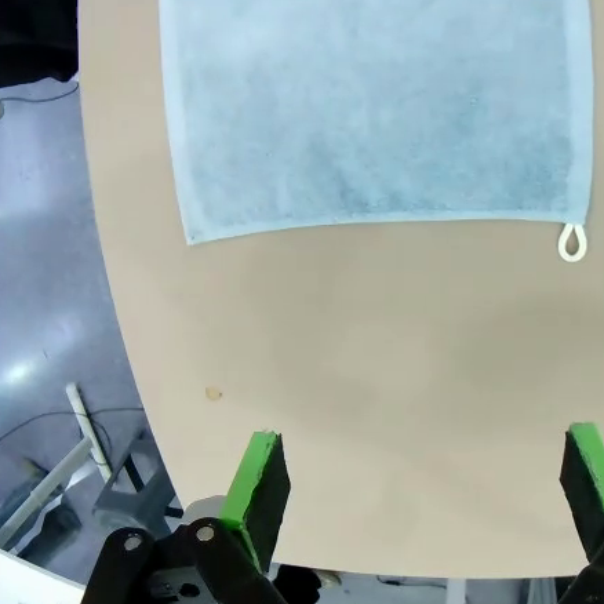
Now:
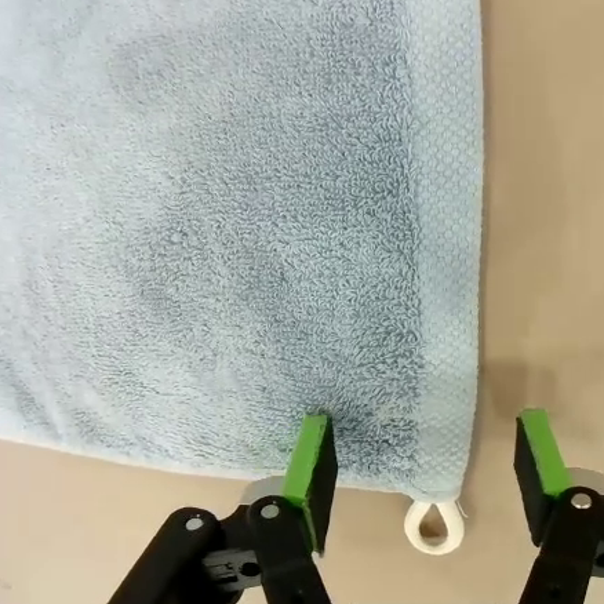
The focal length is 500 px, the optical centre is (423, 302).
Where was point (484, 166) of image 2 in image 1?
[594, 78]
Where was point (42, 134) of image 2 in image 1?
[397, 48]
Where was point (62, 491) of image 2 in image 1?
[347, 252]
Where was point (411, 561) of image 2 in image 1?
[559, 269]
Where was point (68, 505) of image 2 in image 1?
[346, 263]
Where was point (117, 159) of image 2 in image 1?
[445, 63]
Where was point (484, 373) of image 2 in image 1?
[595, 159]
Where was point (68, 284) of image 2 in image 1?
[403, 118]
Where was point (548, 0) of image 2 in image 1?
out of view
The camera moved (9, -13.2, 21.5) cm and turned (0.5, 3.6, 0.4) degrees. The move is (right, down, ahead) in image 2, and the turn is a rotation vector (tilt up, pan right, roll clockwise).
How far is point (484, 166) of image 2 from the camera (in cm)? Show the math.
In image 1: (594, 78)
Lens distortion: too large to triangulate
Depth ~ 13.4 cm
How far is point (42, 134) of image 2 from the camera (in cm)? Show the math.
In image 1: (397, 48)
Lens distortion: too large to triangulate
Depth ~ 13.1 cm
